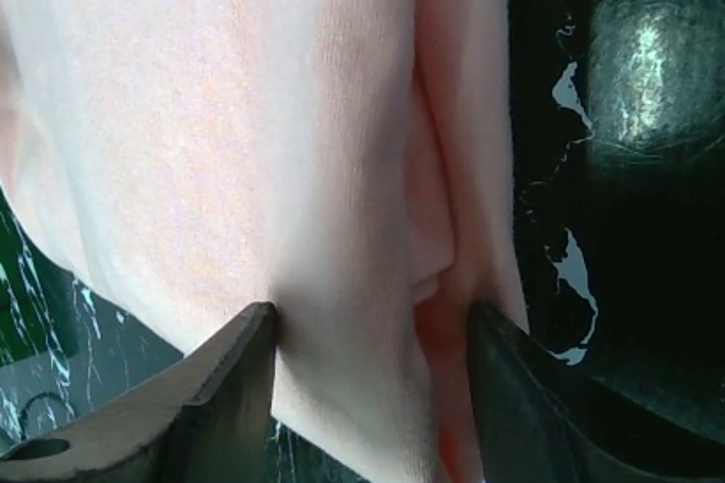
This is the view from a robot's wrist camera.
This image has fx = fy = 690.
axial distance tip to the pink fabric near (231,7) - 2 inches
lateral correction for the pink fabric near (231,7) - 1 inch left
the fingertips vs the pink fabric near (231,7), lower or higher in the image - lower
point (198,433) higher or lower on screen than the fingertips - lower
